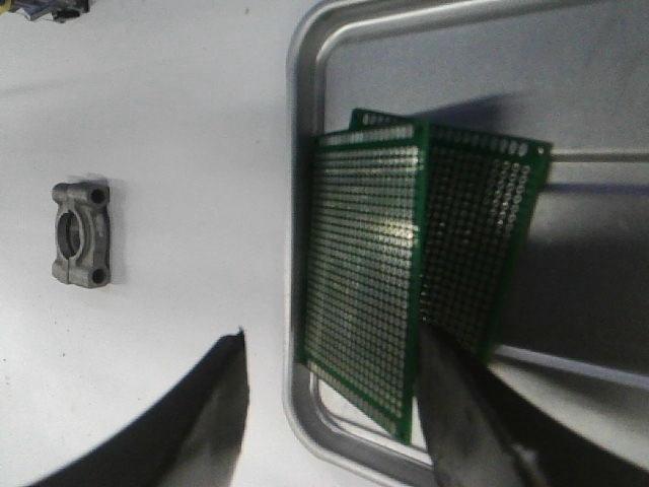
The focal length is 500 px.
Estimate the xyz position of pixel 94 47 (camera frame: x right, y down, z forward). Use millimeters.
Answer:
(-113, -92, 251)

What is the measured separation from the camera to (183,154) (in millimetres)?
216

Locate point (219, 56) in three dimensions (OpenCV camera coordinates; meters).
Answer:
(-0.040, -0.069, 0.197)

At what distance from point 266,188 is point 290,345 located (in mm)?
58

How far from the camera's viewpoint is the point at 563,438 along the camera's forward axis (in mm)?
71

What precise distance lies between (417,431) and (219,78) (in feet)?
0.496

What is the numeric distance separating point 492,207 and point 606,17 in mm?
50

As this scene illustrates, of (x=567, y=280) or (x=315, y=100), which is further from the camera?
(x=315, y=100)

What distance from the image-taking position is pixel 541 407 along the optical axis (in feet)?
0.428

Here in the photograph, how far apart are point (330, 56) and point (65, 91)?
0.181 metres

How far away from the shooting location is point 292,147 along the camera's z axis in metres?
0.166

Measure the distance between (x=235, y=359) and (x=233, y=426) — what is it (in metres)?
0.013

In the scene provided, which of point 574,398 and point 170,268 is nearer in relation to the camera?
point 574,398

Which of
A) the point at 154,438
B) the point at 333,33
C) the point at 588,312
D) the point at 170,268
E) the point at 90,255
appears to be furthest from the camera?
the point at 90,255

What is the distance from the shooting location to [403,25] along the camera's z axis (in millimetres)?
146

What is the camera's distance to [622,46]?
0.372ft

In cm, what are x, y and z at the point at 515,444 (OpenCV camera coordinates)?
(2.7, 2.9, 6.9)

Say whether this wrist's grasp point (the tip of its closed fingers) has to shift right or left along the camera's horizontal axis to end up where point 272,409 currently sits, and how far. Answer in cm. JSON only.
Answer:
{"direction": "left", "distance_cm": 2.2}

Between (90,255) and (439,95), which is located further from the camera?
(90,255)

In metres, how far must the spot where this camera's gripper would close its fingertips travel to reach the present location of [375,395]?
0.028

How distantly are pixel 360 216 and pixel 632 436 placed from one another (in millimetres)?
85

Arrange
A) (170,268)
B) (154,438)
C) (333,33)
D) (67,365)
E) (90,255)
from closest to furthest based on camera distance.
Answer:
(154,438) < (333,33) < (170,268) < (90,255) < (67,365)

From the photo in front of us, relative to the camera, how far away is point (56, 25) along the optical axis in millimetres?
272

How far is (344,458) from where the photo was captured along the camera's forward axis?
0.543 ft

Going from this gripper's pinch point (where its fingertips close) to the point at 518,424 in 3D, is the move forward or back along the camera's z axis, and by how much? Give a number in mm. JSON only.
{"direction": "back", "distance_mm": 42}

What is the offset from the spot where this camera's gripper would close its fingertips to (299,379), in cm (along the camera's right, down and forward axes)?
(-1.1, 2.0, 6.0)

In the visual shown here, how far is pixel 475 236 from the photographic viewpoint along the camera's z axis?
5.36 inches
